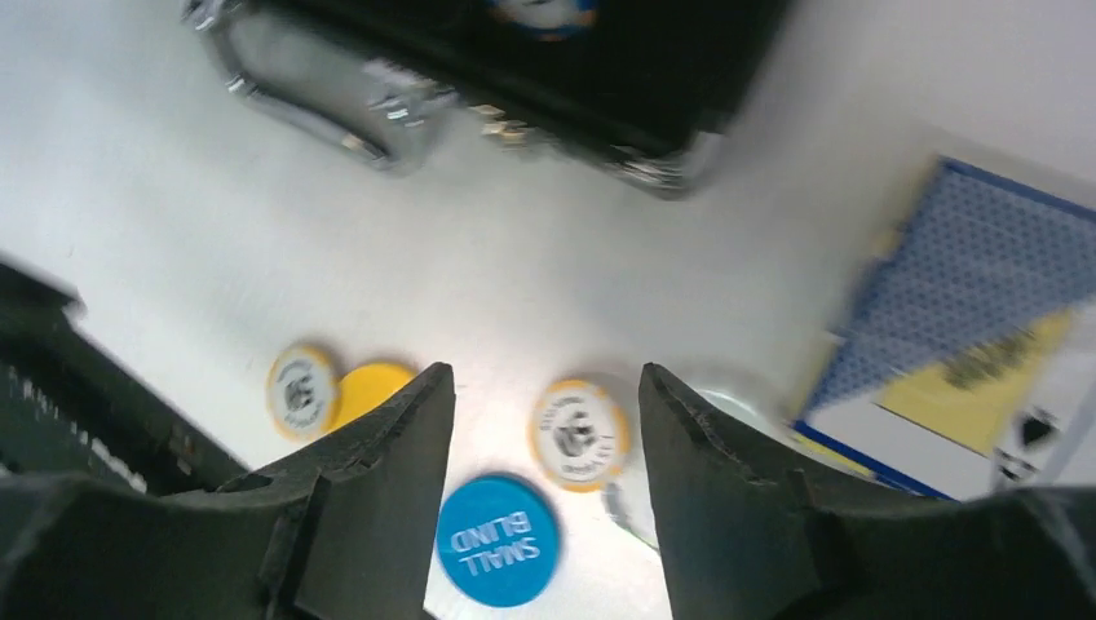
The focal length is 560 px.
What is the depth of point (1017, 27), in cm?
16.8
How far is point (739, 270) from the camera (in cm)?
19.1
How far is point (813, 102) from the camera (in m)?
0.183
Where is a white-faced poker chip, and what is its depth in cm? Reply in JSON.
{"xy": [577, 425], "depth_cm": 19.9}
